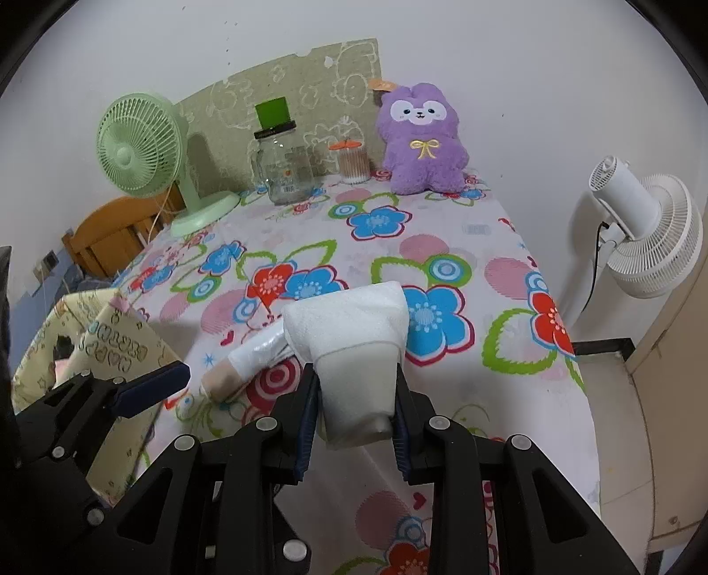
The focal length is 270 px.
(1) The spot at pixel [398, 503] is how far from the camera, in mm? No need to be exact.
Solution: I'd say 121 millimeters.
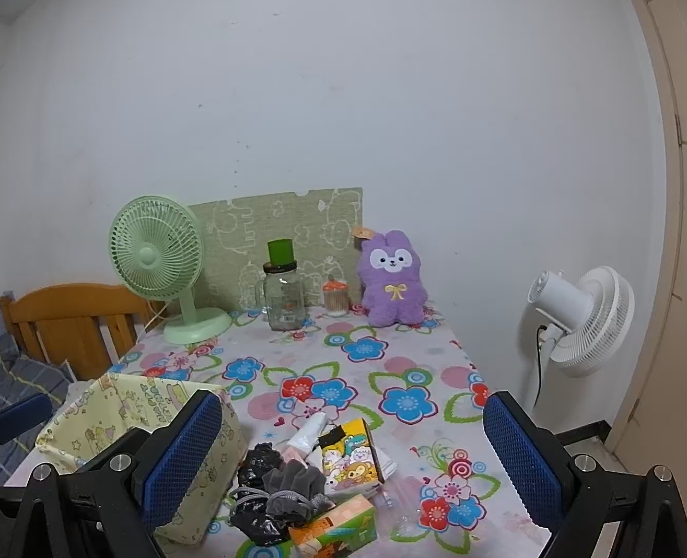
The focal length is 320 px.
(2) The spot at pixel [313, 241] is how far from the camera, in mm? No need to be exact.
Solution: I'd say 774 millimeters.
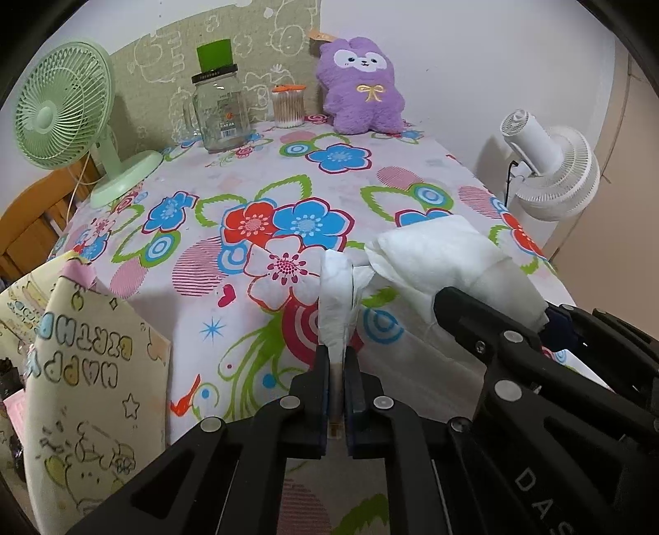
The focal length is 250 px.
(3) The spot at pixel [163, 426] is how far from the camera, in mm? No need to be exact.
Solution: I'd say 109 millimeters.
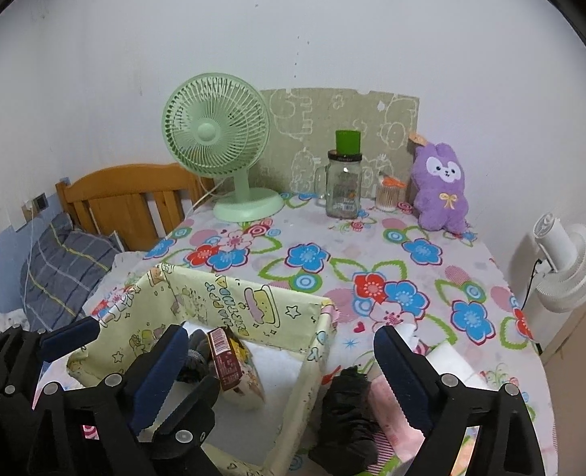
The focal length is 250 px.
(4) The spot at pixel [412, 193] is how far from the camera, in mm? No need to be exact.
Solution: I'd say 593 millimeters.
